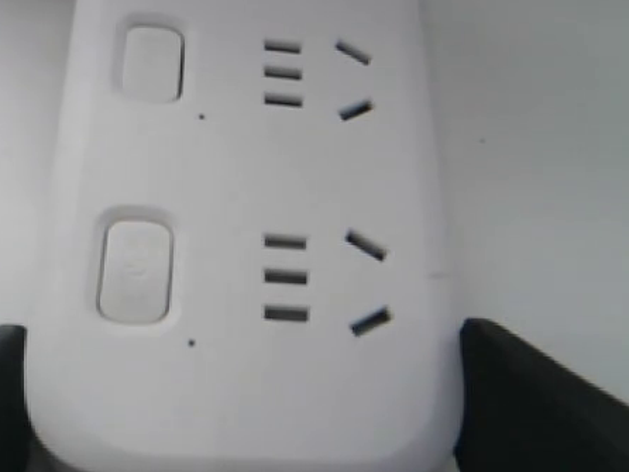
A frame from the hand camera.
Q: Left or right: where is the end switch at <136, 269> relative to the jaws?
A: left
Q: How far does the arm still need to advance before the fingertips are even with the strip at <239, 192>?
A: 0.005 metres
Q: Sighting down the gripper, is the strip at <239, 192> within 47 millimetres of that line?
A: yes
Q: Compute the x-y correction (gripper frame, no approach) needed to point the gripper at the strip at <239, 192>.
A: 0.001 metres left / 0.036 metres up
